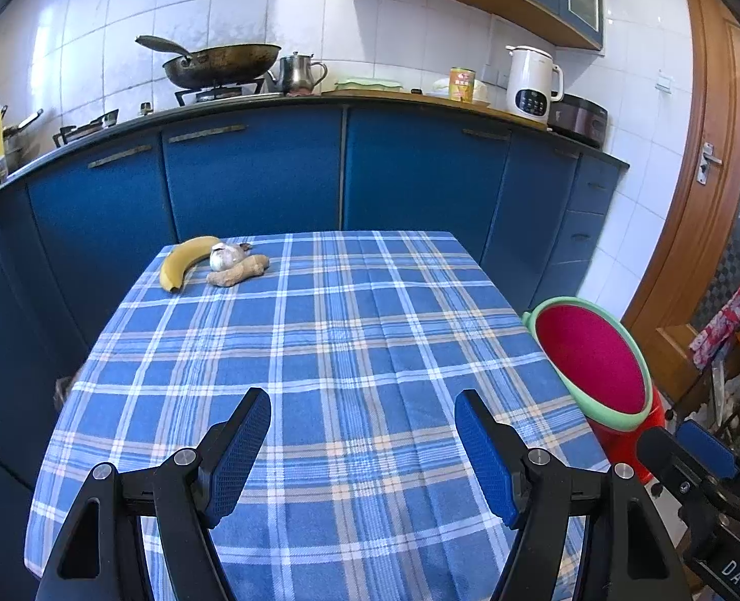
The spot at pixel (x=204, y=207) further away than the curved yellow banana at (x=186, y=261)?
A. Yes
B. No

A

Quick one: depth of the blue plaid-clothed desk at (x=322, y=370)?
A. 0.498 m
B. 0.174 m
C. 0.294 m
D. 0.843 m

C

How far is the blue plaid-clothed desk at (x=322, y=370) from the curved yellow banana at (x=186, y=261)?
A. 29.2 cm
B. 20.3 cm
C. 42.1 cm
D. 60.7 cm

A

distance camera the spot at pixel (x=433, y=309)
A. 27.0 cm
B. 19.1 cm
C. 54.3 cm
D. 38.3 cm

D

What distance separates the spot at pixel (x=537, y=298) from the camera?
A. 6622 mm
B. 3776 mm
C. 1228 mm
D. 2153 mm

C

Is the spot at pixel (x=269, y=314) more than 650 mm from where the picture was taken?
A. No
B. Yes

A

